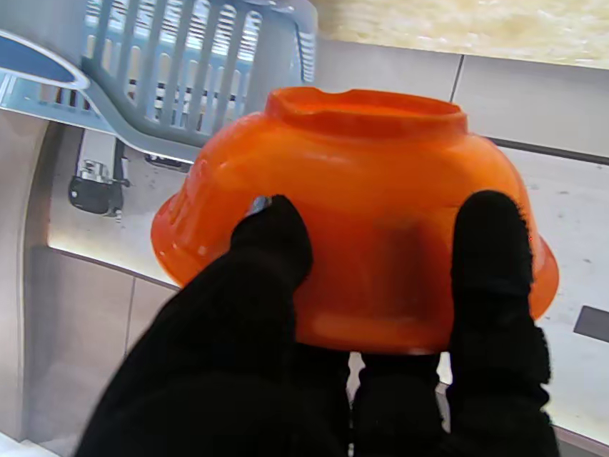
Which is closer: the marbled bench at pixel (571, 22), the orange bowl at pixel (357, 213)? Should be the orange bowl.
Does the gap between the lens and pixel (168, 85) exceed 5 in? yes
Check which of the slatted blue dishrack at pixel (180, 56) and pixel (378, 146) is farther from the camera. I think the slatted blue dishrack at pixel (180, 56).
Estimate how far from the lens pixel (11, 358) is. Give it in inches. Roughly 32.8 in.
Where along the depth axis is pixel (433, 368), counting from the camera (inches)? It's 4.7 in away.
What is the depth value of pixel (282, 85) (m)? Maybe 0.328 m.
